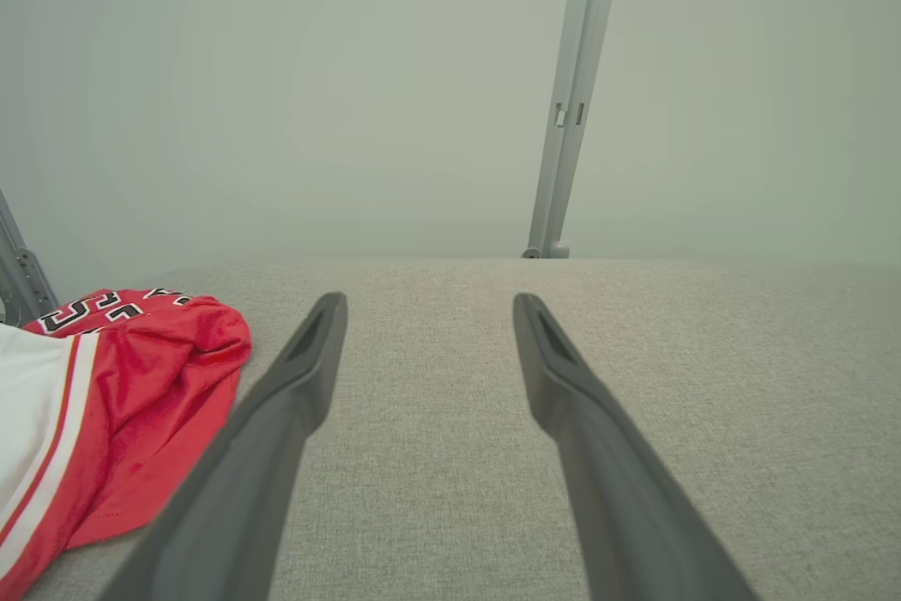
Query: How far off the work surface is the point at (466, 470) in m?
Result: Its height is 0.000 m.
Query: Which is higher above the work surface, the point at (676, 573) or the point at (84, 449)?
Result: It's the point at (676, 573).
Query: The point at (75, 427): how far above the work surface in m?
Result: Its height is 0.022 m.
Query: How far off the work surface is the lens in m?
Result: The camera is at 0.227 m.
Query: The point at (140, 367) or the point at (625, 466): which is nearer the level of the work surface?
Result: It's the point at (140, 367).
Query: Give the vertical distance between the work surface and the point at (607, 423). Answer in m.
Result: Its height is 0.172 m.
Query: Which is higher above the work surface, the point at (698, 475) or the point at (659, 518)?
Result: The point at (659, 518) is higher.
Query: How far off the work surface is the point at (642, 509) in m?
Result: Its height is 0.171 m.
